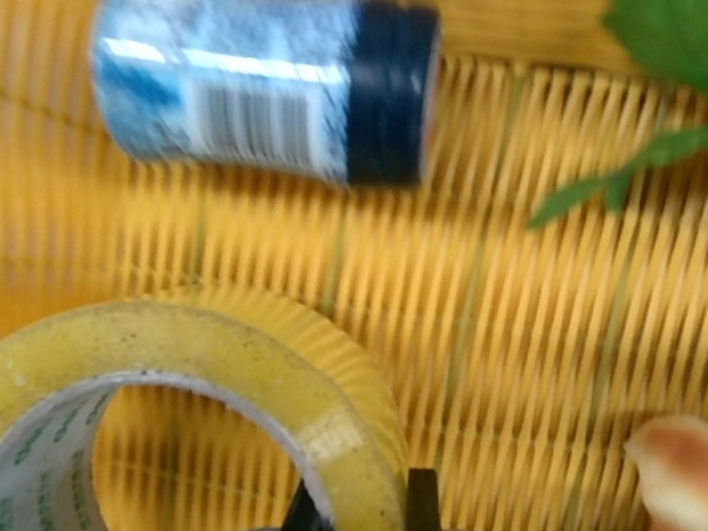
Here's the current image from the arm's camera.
In the comparison between the point at x=401, y=67 and the tape near x=153, y=455, the closer to the camera is the point at x=401, y=67.
As for the point at x=196, y=412 and the point at x=112, y=334, the farther away is the point at x=196, y=412.
The range from the camera to the point at x=654, y=472 is 0.16 m.
Measured from the camera, the farther of the point at x=217, y=377 and the point at x=579, y=219 is the point at x=579, y=219.
The distance between the camera and the point at x=364, y=270 comes out to 0.19 m.
The distance separating the tape near x=153, y=455 and the point at x=217, y=377 is roughly 0.10 m.
